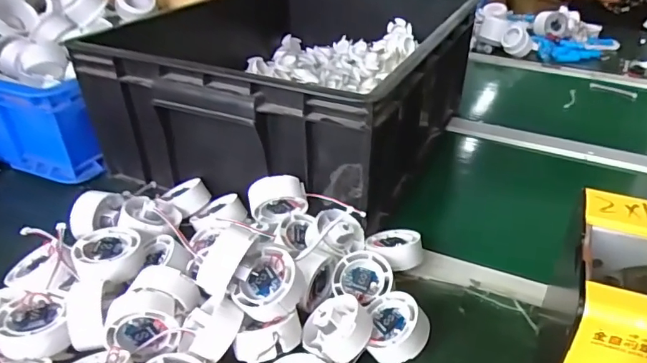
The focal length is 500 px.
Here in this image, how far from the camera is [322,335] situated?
397 mm

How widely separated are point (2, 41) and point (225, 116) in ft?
1.331

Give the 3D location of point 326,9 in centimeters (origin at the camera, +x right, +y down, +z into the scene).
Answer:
(0.8, -29.6, 87.6)

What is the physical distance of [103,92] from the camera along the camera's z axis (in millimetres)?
581

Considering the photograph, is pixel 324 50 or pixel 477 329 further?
pixel 324 50

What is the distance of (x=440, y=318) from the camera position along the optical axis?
0.428 metres

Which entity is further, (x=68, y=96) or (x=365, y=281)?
(x=68, y=96)

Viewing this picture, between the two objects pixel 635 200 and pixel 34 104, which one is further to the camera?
pixel 34 104

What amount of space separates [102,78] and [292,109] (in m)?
0.238

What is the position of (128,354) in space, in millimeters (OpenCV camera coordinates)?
(-144, 129, 380)

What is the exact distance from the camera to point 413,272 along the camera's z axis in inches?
19.13

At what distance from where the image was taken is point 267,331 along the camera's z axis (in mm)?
375

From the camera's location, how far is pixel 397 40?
78.9 cm

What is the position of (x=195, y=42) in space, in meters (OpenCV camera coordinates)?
(-0.181, -0.199, 0.751)

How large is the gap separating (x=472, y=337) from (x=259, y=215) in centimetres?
23.2

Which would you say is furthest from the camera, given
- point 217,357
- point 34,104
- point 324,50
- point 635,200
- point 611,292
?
point 324,50

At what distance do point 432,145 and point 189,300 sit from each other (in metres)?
0.424

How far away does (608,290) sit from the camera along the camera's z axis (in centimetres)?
25.5

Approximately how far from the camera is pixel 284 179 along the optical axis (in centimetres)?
47.8

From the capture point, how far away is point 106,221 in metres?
0.522

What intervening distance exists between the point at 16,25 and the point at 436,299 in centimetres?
65.6

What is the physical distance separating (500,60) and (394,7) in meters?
0.338

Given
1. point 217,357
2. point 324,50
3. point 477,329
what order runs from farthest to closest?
point 324,50
point 477,329
point 217,357
